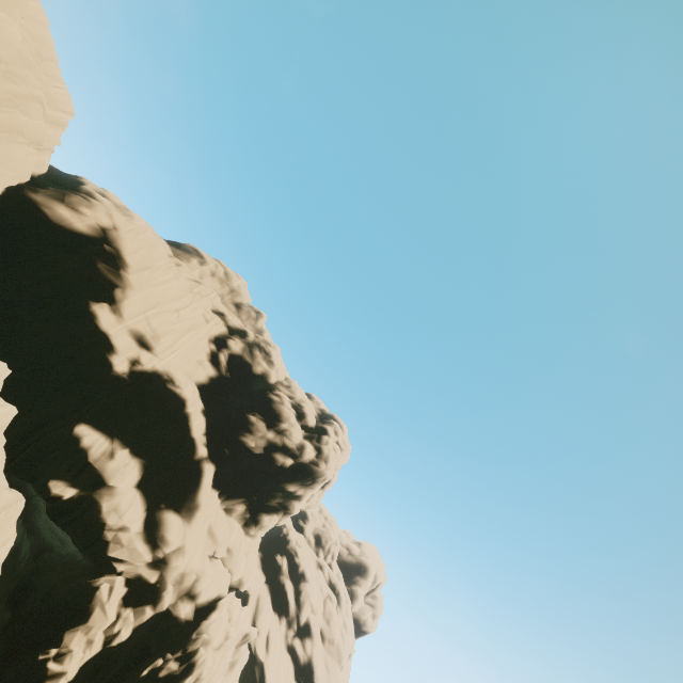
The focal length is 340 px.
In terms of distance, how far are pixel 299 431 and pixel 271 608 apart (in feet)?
79.8

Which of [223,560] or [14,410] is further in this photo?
[223,560]

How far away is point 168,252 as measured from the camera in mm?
36062

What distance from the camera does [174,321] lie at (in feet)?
101

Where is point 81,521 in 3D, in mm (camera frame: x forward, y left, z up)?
(20094, 15290, -10581)

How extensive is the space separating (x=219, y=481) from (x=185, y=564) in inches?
272

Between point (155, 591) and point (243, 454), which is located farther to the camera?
point (243, 454)

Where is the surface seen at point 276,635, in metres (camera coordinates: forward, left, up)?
(39.38, 7.44, -33.90)

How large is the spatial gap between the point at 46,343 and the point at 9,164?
10779 millimetres

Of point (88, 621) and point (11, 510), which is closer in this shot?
point (11, 510)

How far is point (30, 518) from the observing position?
21141 mm

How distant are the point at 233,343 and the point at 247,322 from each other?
24.3 ft

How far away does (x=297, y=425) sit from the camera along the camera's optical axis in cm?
3469

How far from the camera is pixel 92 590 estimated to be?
720 inches

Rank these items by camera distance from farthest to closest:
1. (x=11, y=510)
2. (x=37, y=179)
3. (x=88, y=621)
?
(x=37, y=179), (x=88, y=621), (x=11, y=510)

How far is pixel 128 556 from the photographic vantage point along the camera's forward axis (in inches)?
792

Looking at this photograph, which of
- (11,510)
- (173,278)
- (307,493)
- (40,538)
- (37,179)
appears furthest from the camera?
(307,493)

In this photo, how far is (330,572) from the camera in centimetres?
5512

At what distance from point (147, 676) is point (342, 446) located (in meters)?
24.7

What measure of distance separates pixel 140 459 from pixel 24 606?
8.70 m

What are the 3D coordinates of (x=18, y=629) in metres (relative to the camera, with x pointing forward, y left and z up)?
(16.73, 15.82, -14.09)

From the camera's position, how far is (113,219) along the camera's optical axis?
26219 millimetres

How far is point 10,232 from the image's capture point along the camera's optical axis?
22391 mm
